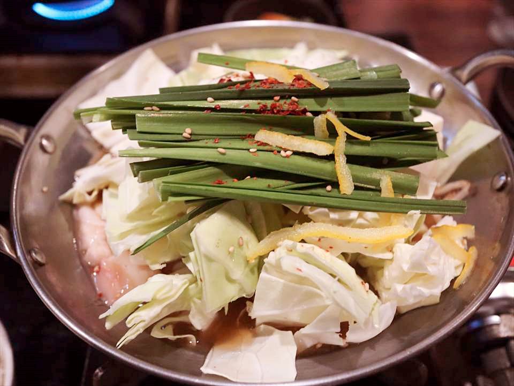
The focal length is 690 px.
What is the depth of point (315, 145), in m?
0.33
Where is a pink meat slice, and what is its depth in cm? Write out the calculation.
Position in the image: (103, 257)
Endpoints: (75, 206), (127, 291)
Apparent span = √((127 - 75)² + (291 - 206)²) = 100 px
Physical span ≈ 5.2 cm
Distance = focal length × physical span / apparent span = 690 × 5.2 / 100 = 35.9 cm
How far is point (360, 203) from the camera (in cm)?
32.8
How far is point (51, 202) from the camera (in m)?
0.38
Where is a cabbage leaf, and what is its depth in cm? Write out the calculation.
Position in the image: (255, 357)
Endpoints: (203, 363), (295, 353)
Apparent span = √((295 - 203)² + (363 - 353)²) = 93 px
Physical span ≈ 4.2 cm
Distance = focal length × physical span / apparent span = 690 × 4.2 / 93 = 31.2 cm
